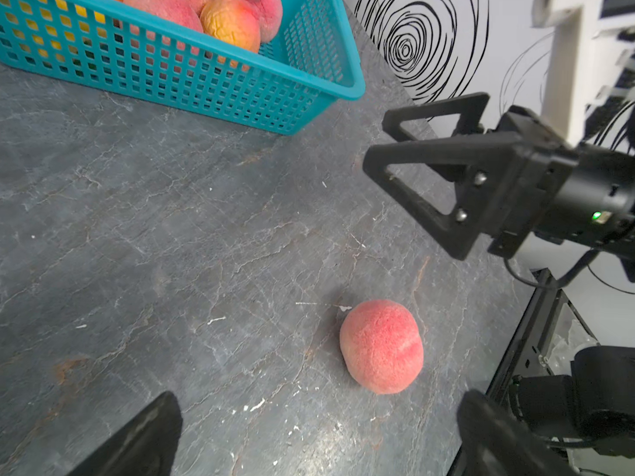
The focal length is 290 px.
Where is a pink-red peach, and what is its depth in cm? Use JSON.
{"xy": [380, 340], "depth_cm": 24.9}
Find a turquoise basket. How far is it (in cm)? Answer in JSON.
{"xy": [51, 28], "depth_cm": 21.9}
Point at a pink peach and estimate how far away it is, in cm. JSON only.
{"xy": [229, 15], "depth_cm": 31.4}
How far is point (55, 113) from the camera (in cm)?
25.4
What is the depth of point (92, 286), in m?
0.219
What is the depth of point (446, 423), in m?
0.327
